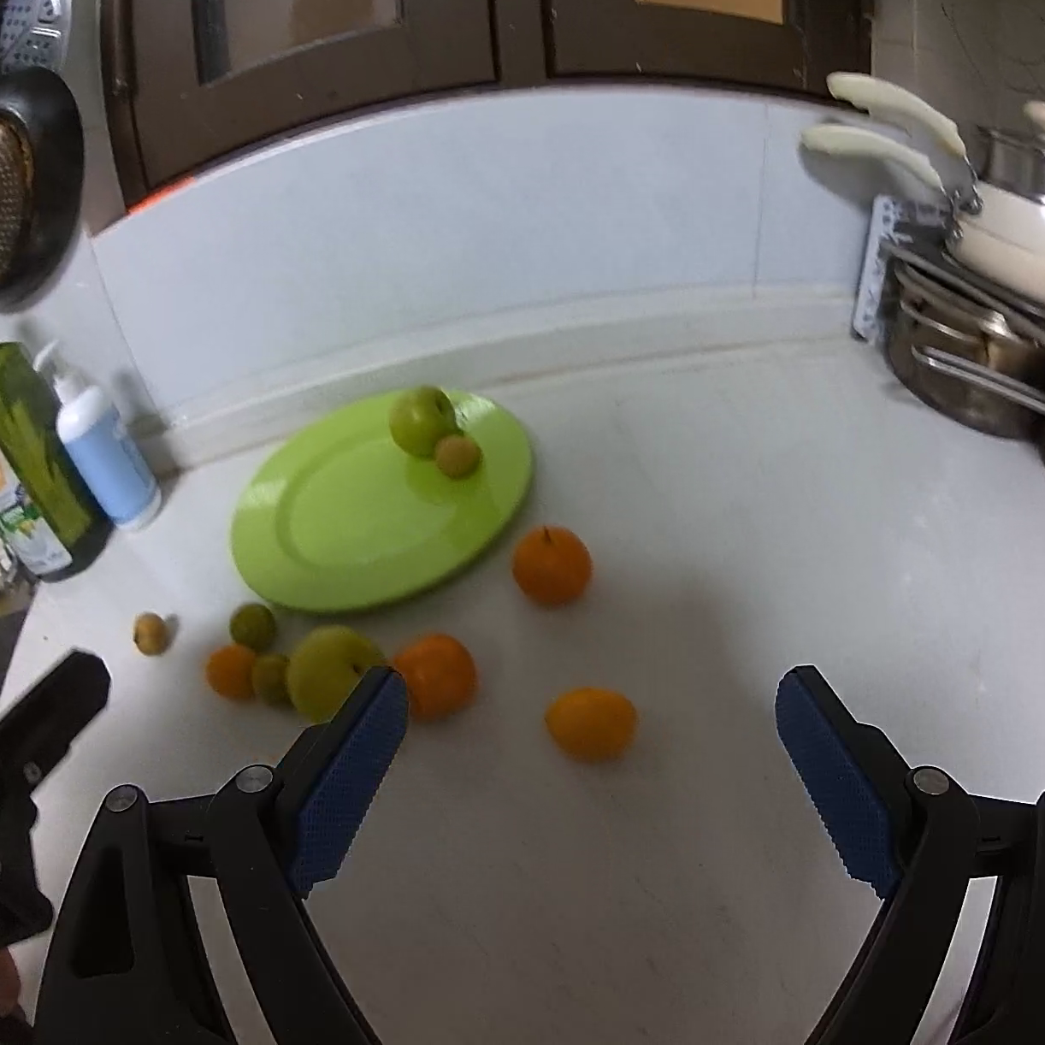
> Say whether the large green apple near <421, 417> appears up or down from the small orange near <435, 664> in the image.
up
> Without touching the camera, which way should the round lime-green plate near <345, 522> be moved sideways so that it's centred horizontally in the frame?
right
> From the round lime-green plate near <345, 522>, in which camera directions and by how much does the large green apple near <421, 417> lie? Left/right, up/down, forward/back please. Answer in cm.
right 5.0, up 7.2, forward 1.5
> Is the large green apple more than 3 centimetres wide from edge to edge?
Yep.
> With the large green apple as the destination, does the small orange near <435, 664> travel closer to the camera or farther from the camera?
farther
